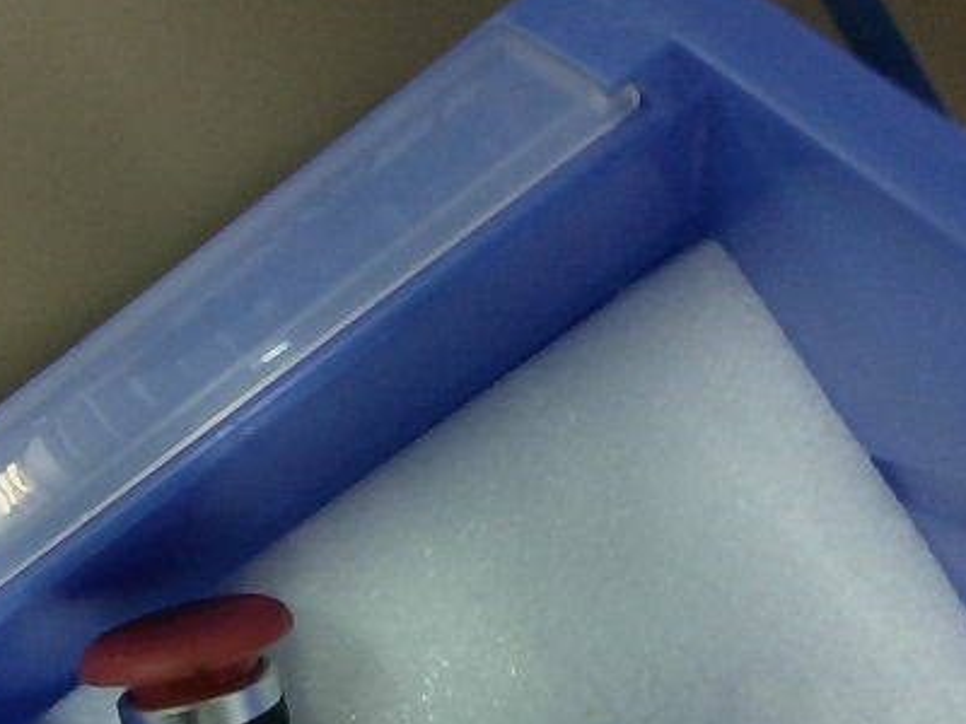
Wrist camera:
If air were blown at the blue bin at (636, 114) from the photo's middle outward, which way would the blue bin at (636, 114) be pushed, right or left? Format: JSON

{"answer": "right"}

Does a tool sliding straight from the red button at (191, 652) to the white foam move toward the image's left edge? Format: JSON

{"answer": "no"}

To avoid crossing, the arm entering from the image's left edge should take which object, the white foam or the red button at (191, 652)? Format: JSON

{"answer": "the red button"}

